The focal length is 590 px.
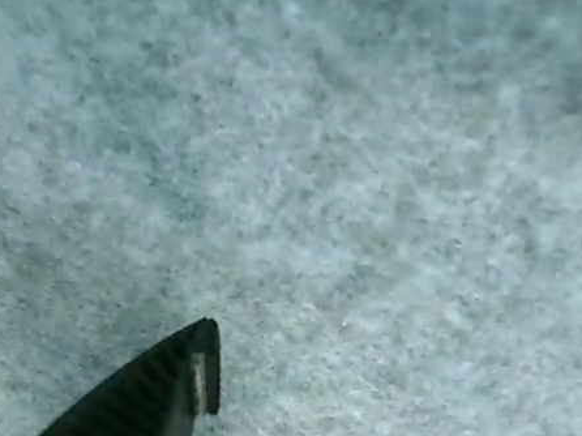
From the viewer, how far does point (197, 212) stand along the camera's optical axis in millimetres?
134

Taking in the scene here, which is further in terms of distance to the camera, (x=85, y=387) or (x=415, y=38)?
(x=85, y=387)

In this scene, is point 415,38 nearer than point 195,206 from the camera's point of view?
Yes

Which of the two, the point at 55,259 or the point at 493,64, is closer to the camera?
the point at 493,64

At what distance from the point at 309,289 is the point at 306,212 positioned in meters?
0.022

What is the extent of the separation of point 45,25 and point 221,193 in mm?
48

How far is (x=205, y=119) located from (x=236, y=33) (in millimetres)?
19

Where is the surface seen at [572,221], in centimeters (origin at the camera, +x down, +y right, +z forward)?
(0.1, 6.0, 12.8)

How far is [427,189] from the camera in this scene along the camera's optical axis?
12.6cm

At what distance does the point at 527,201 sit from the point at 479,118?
0.89 inches

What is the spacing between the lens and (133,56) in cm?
11.5

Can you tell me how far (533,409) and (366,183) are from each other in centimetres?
8.4

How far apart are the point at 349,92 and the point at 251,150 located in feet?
0.078

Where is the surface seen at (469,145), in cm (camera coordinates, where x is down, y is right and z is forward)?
(-1.4, 3.6, 12.0)

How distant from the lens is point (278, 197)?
0.130m

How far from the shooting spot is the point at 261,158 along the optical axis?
0.410 ft

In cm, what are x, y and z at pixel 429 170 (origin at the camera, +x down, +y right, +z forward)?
(-1.0, 2.9, 12.3)

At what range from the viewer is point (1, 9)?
11.1 cm

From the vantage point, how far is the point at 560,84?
11.2cm

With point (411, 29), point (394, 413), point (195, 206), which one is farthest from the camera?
point (394, 413)

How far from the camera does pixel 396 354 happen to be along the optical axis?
15.3 centimetres

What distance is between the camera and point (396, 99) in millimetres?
116

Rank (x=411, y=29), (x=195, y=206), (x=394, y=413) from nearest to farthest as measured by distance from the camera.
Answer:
(x=411, y=29)
(x=195, y=206)
(x=394, y=413)
